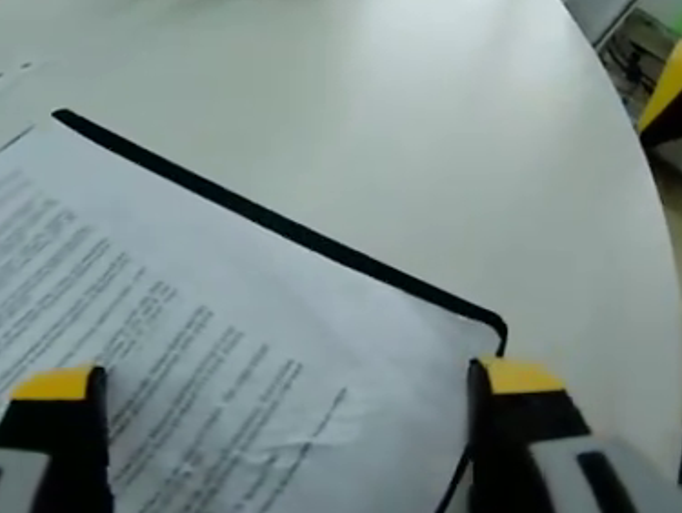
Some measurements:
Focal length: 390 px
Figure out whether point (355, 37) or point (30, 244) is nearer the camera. point (30, 244)
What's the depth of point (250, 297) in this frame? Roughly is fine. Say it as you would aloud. fourteen centimetres
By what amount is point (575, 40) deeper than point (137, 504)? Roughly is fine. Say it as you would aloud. forty-one centimetres
